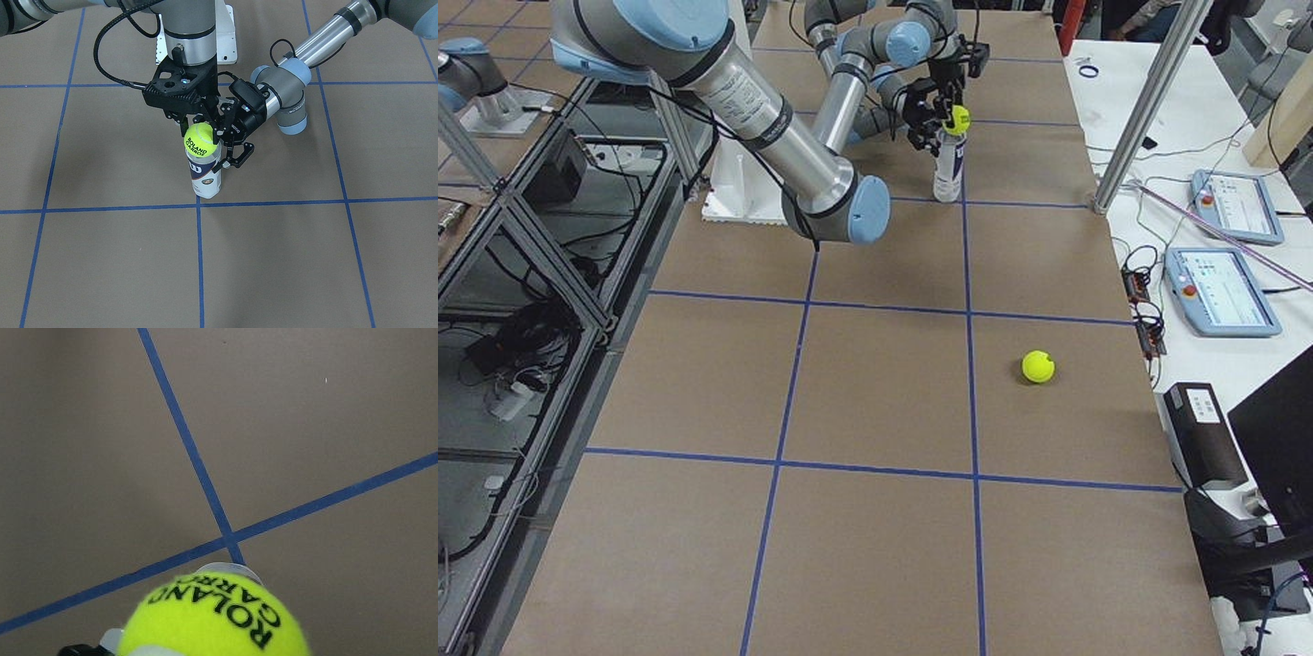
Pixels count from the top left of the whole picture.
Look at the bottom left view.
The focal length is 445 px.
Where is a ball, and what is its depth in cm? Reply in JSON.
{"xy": [217, 631], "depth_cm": 13.7}
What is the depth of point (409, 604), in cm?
37.4
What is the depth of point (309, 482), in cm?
41.3
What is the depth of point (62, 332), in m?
0.498
